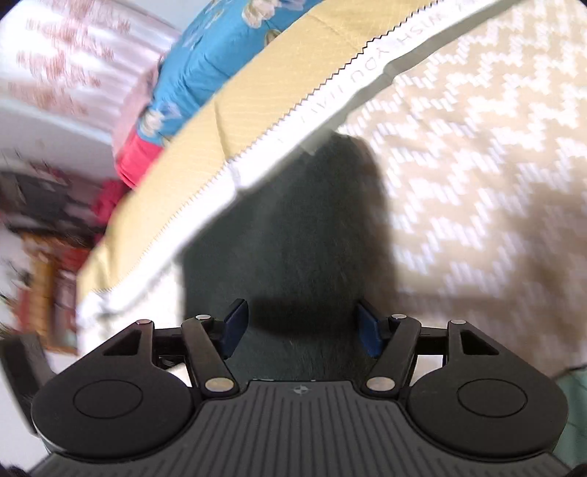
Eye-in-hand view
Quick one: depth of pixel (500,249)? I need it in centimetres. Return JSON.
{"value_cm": 14.9}
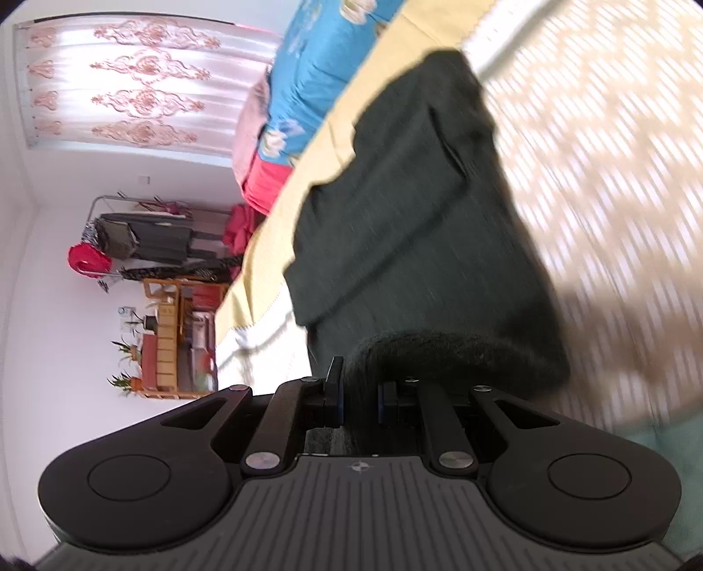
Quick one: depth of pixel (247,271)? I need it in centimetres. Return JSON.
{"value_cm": 81.4}
